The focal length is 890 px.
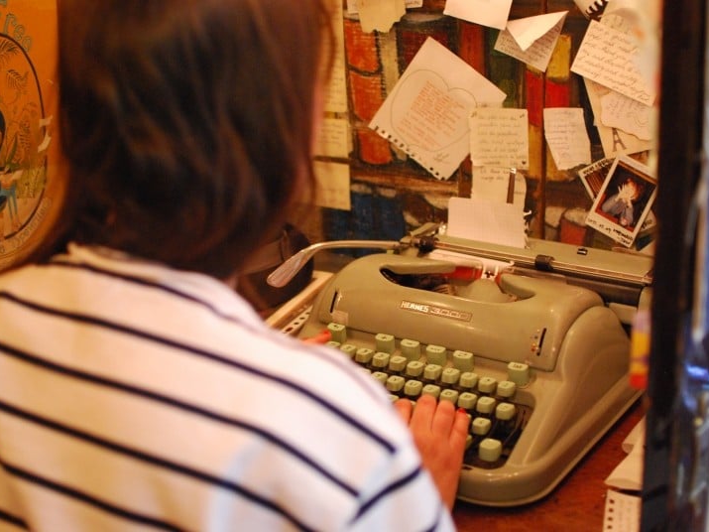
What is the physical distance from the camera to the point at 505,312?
4.14 feet

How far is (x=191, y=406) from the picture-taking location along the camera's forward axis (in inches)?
24.0

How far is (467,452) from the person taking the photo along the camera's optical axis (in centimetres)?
113

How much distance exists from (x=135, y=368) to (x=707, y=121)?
0.42m

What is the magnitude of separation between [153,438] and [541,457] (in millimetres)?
620

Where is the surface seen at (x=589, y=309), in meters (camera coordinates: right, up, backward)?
(0.34, -0.06, -1.28)

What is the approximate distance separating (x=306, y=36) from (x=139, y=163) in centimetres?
16

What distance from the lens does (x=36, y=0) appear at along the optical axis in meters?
1.54

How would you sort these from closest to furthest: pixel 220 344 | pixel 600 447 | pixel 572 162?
pixel 220 344, pixel 600 447, pixel 572 162

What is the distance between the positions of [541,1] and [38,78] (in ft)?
2.89

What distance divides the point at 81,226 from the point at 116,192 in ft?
0.27

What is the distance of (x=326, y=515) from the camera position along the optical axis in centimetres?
60

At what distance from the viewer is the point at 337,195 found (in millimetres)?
1832

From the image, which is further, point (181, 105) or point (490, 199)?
point (490, 199)

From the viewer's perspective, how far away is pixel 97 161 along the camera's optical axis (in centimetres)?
68

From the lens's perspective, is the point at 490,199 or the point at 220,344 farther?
the point at 490,199

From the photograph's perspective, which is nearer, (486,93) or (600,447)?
(600,447)

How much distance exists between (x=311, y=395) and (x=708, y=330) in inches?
11.8

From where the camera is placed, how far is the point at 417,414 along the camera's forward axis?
110 cm

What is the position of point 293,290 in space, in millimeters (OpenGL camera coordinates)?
(-115, -45, -1668)

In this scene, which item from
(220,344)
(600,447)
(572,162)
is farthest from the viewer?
(572,162)

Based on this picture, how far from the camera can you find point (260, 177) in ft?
2.24

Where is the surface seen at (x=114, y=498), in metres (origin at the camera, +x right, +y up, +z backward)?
(-0.17, -0.16, -0.63)
